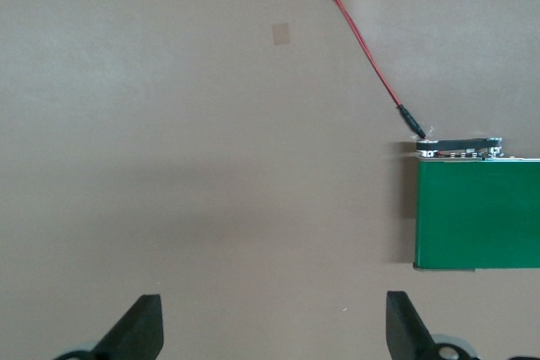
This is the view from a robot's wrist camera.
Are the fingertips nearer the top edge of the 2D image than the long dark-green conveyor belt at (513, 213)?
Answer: nope
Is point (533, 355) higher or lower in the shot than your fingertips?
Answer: lower
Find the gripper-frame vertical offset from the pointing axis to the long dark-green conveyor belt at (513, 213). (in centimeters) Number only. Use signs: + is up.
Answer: -4.0
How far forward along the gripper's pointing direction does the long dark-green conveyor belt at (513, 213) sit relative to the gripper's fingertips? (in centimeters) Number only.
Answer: 33.5
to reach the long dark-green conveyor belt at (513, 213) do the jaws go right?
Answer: yep
